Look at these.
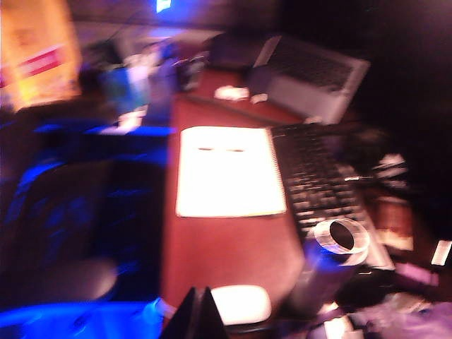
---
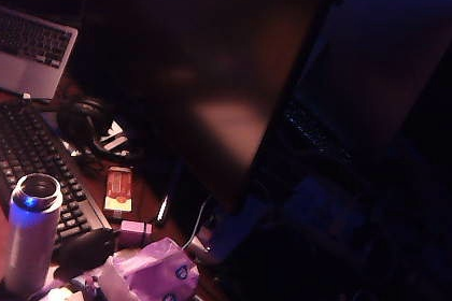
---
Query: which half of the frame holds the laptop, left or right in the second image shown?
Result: left
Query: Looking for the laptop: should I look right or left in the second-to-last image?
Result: right
